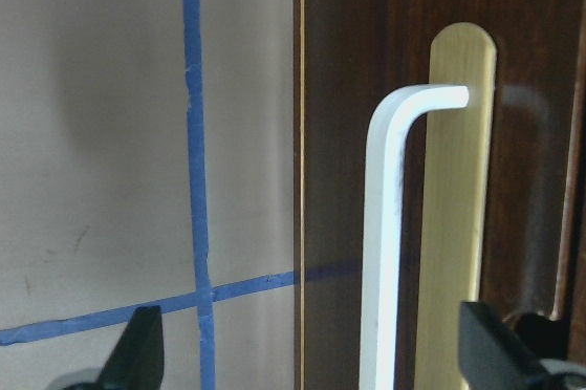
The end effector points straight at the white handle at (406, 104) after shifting 3.1 cm to the right and 6.9 cm up.
